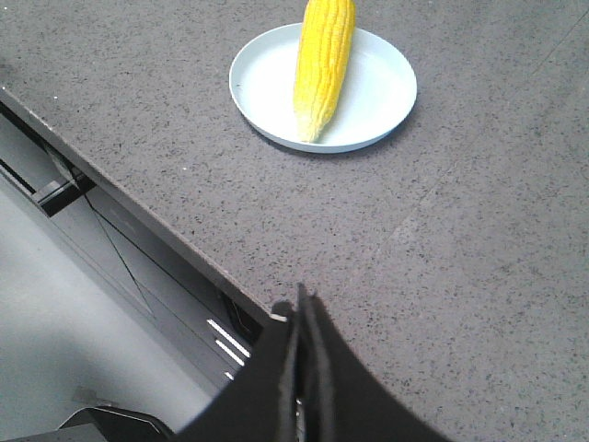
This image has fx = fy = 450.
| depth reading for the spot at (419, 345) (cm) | 31.7 |
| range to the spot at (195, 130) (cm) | 43.0 |
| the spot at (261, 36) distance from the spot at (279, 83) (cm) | 5.9 |
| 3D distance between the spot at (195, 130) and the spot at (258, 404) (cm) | 38.5 |
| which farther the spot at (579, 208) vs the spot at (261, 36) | spot at (261, 36) |
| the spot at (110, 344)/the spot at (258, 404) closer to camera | spot at (258, 404) |
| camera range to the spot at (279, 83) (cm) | 46.7 |
